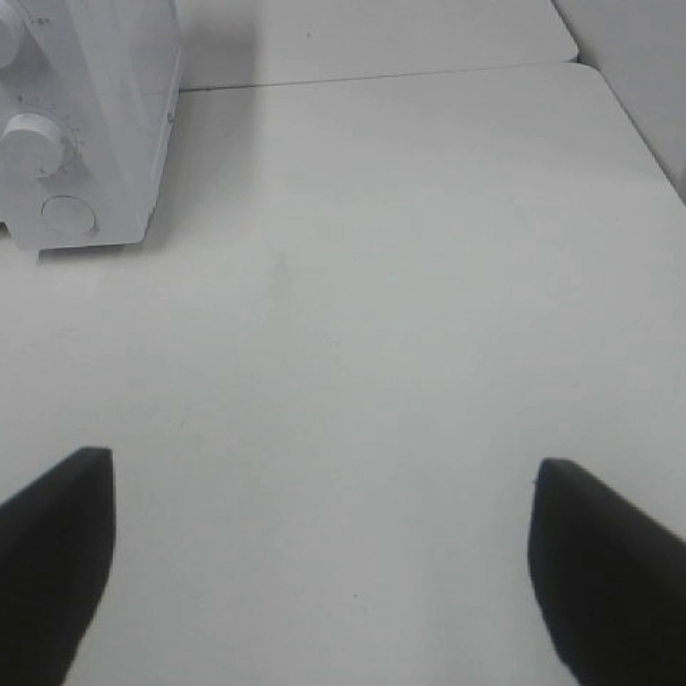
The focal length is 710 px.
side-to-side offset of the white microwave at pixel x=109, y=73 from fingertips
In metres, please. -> I'd say 0.139 m to the left.
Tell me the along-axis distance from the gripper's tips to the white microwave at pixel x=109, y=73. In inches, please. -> Close to 15.6 in.
